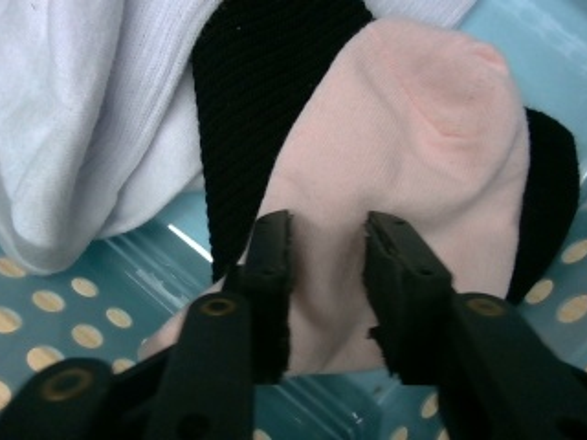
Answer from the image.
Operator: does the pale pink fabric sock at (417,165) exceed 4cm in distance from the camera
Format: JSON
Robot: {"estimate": true}
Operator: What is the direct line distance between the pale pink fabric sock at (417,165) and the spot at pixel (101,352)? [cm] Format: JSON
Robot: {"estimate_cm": 9.7}
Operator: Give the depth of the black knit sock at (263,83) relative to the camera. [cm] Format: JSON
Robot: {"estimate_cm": 11.2}
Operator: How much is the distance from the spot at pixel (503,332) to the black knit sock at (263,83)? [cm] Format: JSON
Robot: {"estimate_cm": 8.6}
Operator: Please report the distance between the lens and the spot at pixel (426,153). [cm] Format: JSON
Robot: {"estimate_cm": 10.2}
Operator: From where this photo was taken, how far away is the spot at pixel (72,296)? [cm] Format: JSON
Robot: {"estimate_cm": 12.0}
